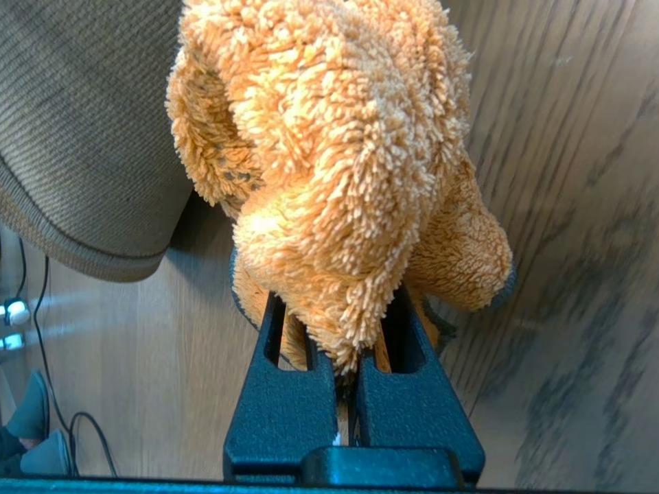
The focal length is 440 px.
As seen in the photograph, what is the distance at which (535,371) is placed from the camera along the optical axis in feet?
0.668

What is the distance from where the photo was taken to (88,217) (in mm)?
257

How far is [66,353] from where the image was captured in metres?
0.796

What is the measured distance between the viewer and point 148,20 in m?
0.188

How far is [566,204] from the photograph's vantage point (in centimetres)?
18.5

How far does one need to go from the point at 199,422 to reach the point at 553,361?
0.359m

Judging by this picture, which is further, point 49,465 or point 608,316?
point 49,465

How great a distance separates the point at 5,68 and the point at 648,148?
263mm

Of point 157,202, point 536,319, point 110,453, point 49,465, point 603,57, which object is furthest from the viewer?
point 49,465

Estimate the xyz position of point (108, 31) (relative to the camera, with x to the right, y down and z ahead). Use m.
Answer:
(-0.098, -0.095, 0.186)

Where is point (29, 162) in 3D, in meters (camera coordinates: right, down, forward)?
(-0.158, -0.045, 0.219)

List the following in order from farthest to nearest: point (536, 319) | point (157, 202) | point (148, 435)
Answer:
1. point (148, 435)
2. point (157, 202)
3. point (536, 319)

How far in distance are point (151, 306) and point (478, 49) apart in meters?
0.420

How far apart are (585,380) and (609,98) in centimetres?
11.1

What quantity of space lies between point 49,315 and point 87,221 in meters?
0.772

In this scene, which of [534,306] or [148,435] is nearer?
[534,306]

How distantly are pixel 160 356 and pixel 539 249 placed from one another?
421mm

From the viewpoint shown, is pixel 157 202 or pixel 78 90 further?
pixel 157 202

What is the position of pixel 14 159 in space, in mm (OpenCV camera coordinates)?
(-165, -46, 216)

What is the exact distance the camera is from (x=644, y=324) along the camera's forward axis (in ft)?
0.565

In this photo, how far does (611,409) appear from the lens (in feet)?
0.604

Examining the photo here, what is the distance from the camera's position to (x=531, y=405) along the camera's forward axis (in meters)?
0.206

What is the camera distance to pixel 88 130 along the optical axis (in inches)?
8.48
